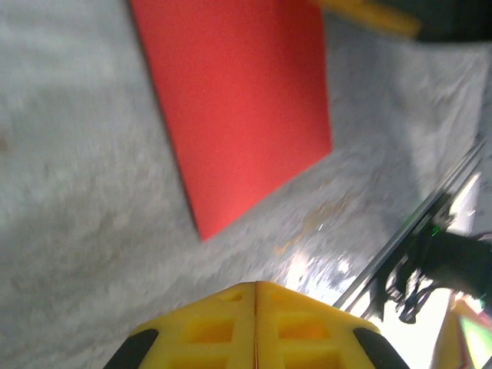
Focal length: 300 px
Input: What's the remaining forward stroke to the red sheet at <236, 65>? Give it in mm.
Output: That'd be 58 mm.
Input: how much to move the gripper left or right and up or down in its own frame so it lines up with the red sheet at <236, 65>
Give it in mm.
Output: Move the gripper 7 mm to the left and 63 mm up.
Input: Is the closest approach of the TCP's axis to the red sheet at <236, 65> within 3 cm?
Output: no
